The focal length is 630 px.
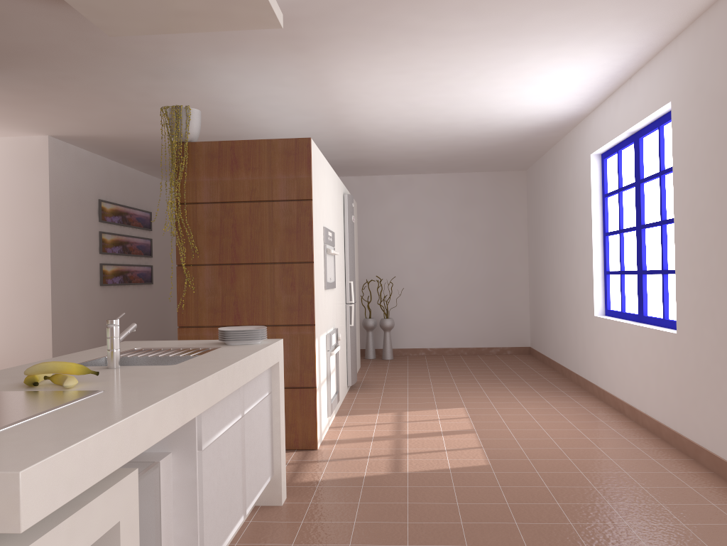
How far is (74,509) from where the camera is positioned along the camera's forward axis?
127cm

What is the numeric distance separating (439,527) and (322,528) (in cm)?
51

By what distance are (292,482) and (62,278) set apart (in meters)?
3.89

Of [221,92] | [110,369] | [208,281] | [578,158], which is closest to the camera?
[110,369]

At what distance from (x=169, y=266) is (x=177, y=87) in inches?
186

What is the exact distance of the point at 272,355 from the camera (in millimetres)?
2906

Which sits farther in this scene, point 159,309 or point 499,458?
point 159,309

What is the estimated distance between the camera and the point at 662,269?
4.31m

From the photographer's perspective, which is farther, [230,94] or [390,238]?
[390,238]

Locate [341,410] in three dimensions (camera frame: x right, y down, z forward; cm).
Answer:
(-18, 114, 520)

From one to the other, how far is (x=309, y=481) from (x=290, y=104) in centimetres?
301

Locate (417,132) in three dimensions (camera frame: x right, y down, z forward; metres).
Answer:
(0.53, -1.37, 6.16)

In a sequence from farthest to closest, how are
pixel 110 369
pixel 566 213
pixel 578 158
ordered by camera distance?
pixel 566 213, pixel 578 158, pixel 110 369

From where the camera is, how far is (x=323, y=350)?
14.4 feet

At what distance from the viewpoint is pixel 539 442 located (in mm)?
4091

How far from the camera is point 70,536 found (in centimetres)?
123

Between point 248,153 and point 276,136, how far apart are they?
2.20 metres

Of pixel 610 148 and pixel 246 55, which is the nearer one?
pixel 246 55

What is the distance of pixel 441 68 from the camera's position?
4.27 meters

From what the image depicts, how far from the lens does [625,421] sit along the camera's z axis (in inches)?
182

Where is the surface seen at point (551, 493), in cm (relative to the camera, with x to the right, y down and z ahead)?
(94, 110, 315)

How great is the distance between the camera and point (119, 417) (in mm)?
1408

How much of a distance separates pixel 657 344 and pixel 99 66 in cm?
409
